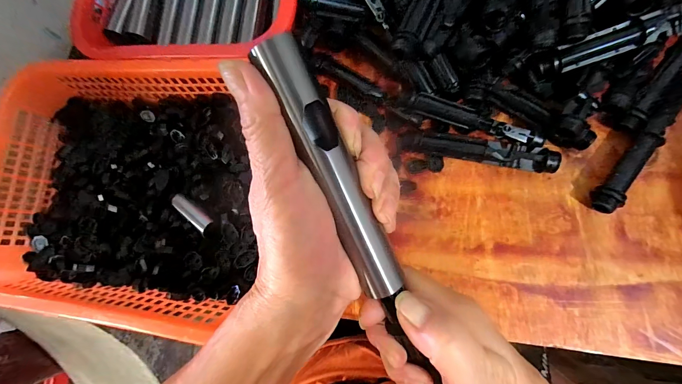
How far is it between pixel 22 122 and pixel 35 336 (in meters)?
0.570

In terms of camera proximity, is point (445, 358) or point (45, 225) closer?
point (445, 358)

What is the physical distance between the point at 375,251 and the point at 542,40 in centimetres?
24.3

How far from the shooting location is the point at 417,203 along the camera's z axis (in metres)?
0.322

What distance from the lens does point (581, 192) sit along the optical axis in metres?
0.294

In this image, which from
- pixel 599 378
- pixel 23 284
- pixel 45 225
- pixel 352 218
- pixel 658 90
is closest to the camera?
pixel 352 218

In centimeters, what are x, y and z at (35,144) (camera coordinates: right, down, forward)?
(-34.7, -5.4, 34.2)

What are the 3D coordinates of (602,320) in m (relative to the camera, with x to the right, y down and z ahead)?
(0.240, 0.118, 0.276)

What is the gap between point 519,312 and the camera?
0.289 meters

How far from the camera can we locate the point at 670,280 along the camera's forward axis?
27.0cm

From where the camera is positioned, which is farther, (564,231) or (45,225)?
(45,225)

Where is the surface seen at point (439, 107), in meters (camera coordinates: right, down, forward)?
(0.101, -0.085, 0.306)

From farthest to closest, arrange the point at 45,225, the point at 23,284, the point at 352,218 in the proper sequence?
the point at 45,225, the point at 23,284, the point at 352,218

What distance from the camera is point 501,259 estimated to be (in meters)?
0.298

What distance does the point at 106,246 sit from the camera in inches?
12.70

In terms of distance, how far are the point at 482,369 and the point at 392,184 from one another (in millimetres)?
98

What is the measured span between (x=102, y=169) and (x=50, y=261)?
110 mm

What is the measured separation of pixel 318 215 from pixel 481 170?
237 millimetres

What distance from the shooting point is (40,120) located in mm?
343

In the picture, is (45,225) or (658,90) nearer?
(658,90)

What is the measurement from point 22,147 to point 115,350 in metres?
0.441

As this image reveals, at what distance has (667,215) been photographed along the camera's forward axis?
280 mm

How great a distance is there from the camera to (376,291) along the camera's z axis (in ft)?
0.551
